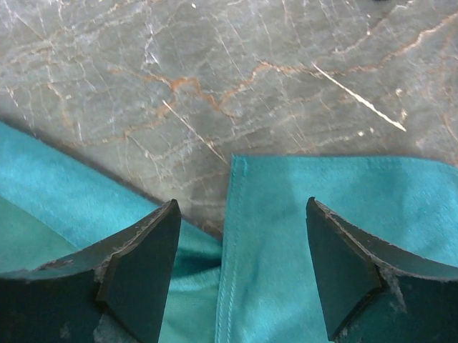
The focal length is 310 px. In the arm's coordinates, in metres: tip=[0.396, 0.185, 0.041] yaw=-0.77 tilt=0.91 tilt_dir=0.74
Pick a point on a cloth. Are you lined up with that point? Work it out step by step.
Cloth: at (246, 300)
Going straight down, the gripper lands at: (239, 202)
Gap right in the picture ≈ 0.005 m
Gap up in the picture ≈ -0.057 m
Picture right, in the arm's axes = (cos(yaw), sin(yaw)) = (cos(-0.77), sin(-0.77)) = (0.718, -0.696)
Picture up, in the arm's axes = (-sin(yaw), cos(yaw)) = (0.696, 0.718)
Move = gap right × picture right + gap up × picture up = 0.005 × (0.718, -0.696) + (-0.057) × (0.696, 0.718) = (-0.036, -0.044) m
Target = tip + move = (0.396, 0.185) + (-0.036, -0.044) = (0.360, 0.141) m
Distance to move = √((-0.036)² + (-0.044)²) = 0.057 m
Lined up (within 0.02 m)? 0.057 ≥ 0.02, so no
